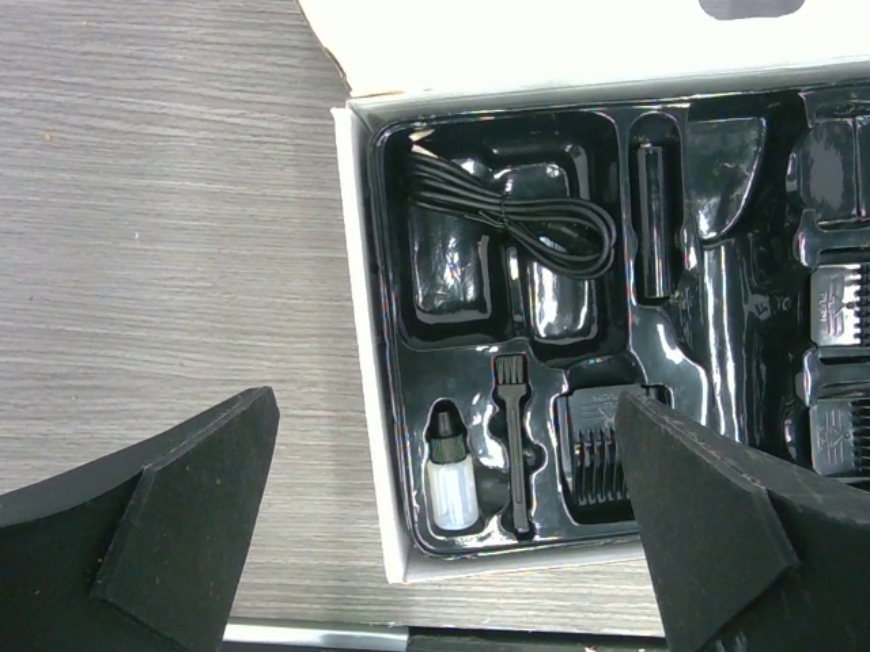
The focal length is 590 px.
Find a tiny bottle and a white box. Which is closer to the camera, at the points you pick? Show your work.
Tiny bottle: at (449, 469), depth ≈ 25.9 cm
White box: at (653, 48), depth ≈ 23.3 cm
Compare the depths: 23.3 < 25.9
Closer to the camera: white box
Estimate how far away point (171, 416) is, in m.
0.308
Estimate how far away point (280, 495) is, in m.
0.314
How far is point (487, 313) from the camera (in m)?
0.284
